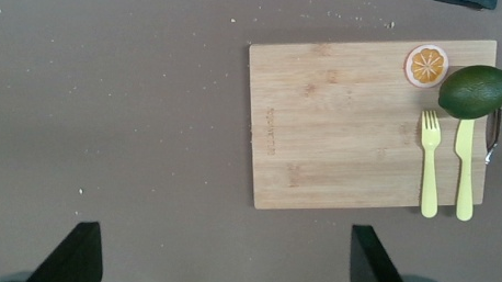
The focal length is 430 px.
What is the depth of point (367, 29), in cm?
56.8
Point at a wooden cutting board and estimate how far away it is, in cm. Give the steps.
Location: (337, 109)
Edge pixels: (372, 43), (376, 206)
Apparent span = sqrt((376 - 372)**2 + (206 - 43)**2) = 163 px
Physical span ~ 23.5 cm
Distance from the camera = focal length * physical span / apparent span = 430 * 23.5 / 163 = 62.0 cm
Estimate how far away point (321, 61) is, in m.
0.566
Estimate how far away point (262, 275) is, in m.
0.649
